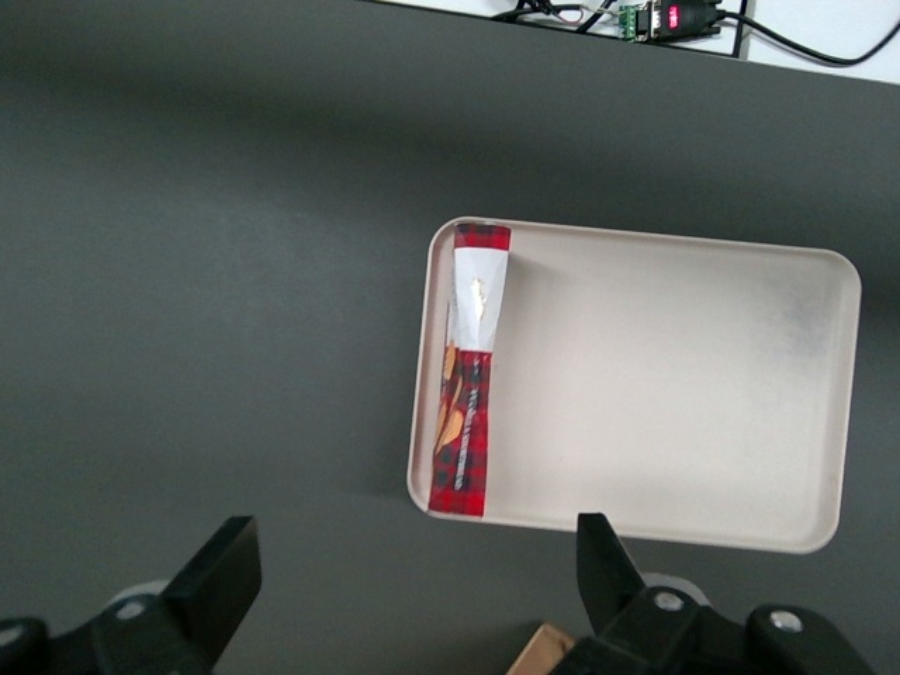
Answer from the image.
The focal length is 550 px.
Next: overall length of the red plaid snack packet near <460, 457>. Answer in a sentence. That's around 207 mm.
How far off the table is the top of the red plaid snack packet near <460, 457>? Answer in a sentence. It reaches 106 mm.
